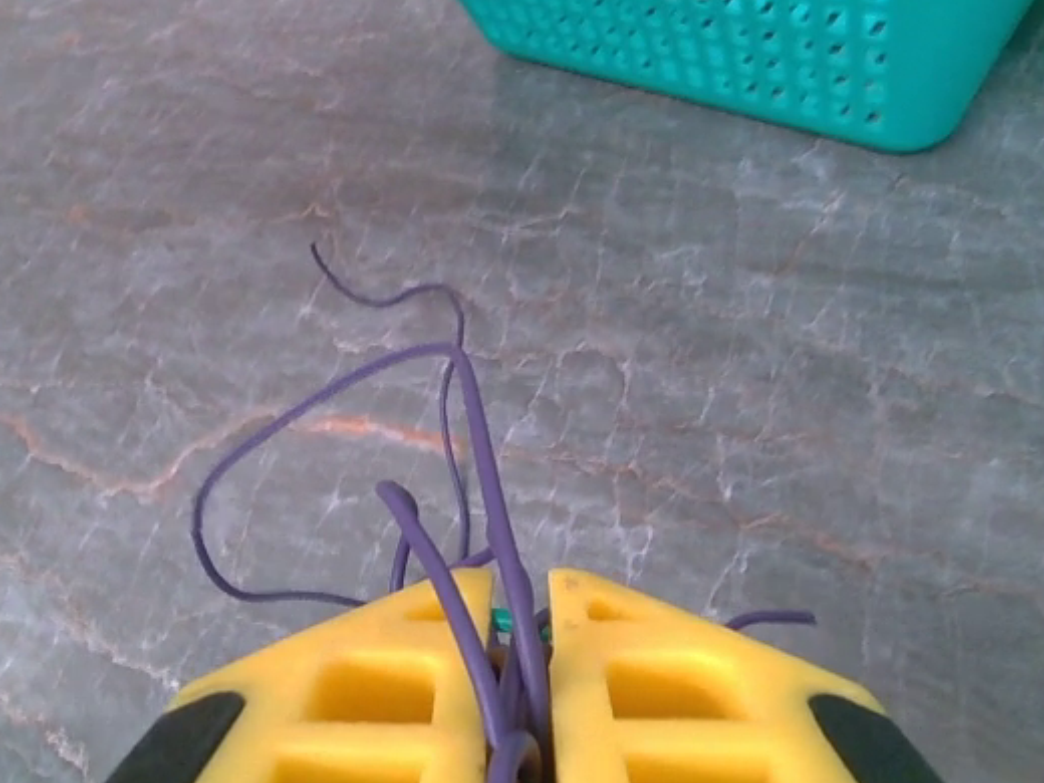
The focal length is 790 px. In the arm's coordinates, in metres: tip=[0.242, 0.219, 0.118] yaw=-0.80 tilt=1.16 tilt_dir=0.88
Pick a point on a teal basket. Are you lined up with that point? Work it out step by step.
Teal basket: pixel (848, 3)
Where the gripper would land if lowered vertically: (642, 764)
Error right in the image ≈ 0.079 m
Error up in the image ≈ 0.162 m
Image right, in the arm's axes = (cos(yaw), sin(yaw)) = (cos(-0.80), sin(-0.80)) = (0.697, -0.717)
Image up, in the arm's axes = (-sin(yaw), cos(yaw)) = (0.717, 0.697)
Move = error right · image right + error up · image up = 0.079 · (0.697, -0.717) + 0.162 · (0.717, 0.697) = (0.171, 0.056) m
Target = tip + move = (0.242, 0.219) + (0.171, 0.056) = (0.413, 0.275) m
Distance to move = √(0.171² + 0.056²) = 0.180 m
Lined up (within 0.02 m)? 0.180 ≥ 0.02, so no
